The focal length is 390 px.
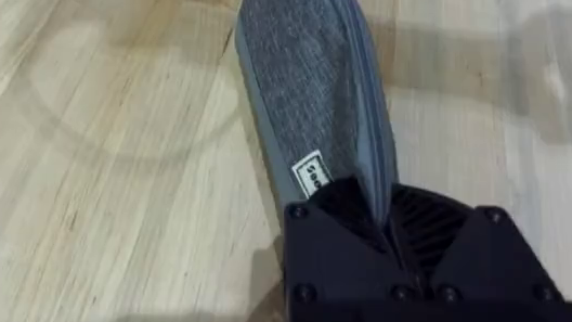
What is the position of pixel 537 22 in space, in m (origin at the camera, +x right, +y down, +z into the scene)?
(0.238, -0.131, 0.380)

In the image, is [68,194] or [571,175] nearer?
[68,194]

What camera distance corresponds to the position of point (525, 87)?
1.115 ft

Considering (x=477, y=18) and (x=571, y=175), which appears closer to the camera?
(x=571, y=175)

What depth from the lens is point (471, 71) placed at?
34.0cm

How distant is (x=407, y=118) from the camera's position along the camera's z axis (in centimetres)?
30.9

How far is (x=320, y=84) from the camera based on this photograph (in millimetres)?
208

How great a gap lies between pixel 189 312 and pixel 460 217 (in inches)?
6.18

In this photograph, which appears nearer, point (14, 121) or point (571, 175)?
point (14, 121)

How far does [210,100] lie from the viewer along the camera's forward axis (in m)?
0.293

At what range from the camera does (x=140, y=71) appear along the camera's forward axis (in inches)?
11.69

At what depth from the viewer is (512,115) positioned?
12.78 inches

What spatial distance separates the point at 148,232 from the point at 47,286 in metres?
0.063

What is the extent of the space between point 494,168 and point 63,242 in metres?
0.301

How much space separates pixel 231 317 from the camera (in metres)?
0.229

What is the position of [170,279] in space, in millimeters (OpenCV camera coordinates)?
(-69, 71, 234)

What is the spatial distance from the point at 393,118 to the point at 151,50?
0.196m

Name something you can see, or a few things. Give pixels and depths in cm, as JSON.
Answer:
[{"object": "small white label", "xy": [311, 171], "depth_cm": 20.3}]
